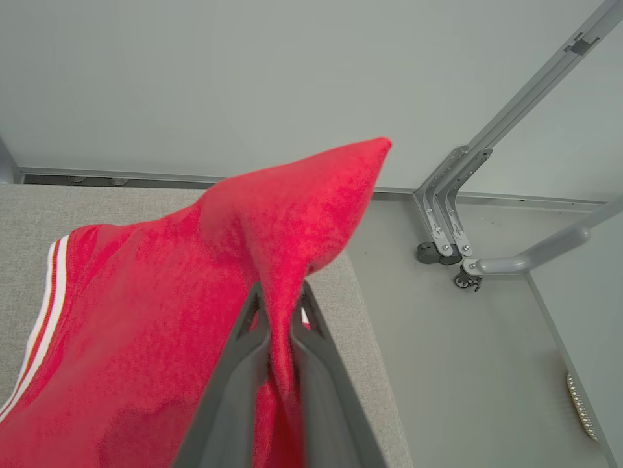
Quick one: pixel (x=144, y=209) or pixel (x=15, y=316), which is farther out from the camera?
Pixel (x=144, y=209).
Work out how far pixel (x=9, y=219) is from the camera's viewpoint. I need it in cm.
24.1 cm.
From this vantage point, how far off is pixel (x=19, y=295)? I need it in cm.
21.0 cm.
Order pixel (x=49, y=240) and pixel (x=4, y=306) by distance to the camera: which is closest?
Pixel (x=4, y=306).
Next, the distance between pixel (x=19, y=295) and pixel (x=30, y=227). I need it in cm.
6.5 cm.
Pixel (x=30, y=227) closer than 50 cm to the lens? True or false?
True.
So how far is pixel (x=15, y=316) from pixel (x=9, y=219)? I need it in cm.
9.4 cm.
